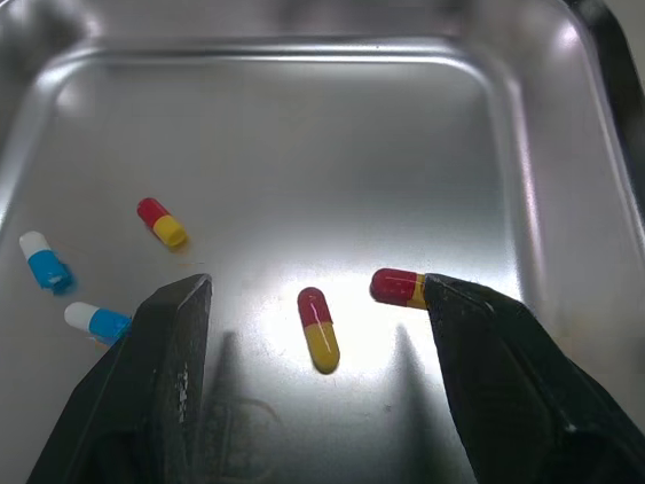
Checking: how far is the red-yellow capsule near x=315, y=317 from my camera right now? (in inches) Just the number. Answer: 4.7
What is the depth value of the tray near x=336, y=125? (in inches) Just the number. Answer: 5.9
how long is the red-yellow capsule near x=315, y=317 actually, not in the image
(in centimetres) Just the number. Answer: 2.3
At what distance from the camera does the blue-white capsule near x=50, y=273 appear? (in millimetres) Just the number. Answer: 126
